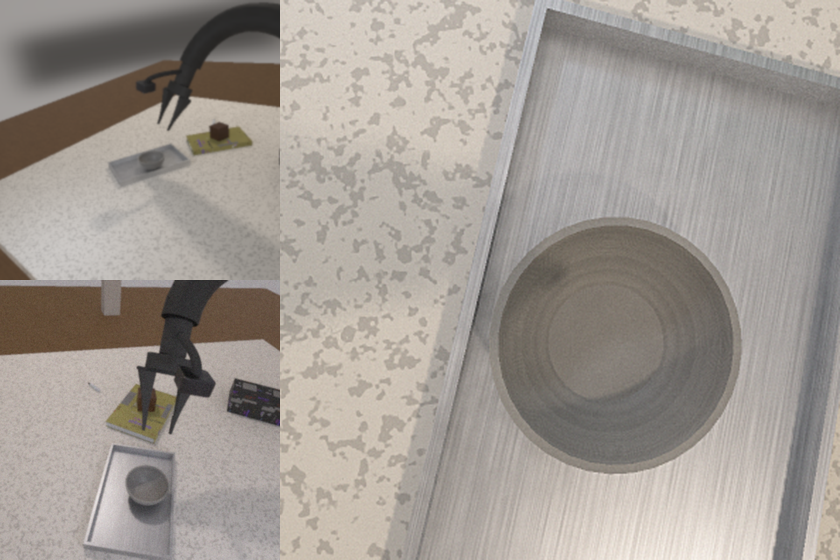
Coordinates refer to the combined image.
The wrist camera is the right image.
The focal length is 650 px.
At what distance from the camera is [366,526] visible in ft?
0.813

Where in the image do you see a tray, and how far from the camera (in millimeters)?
[787,269], 264 millimeters

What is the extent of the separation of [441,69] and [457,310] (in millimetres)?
96

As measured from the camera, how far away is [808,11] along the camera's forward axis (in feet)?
0.913

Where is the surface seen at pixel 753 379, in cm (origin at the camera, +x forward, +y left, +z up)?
(25.9, -7.8, -4.0)

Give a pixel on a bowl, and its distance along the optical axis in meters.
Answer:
(615, 346), 0.252 meters

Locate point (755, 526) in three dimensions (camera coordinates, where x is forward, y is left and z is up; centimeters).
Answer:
(25.4, -7.7, -9.7)

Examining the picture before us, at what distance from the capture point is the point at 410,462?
0.251 meters

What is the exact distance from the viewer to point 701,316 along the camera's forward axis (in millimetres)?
241

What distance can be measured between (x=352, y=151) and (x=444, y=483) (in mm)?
131

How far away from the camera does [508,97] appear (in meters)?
0.266

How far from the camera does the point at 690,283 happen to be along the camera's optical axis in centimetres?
24.0

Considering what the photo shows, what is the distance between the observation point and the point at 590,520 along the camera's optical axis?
0.250m

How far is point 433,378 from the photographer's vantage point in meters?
0.254
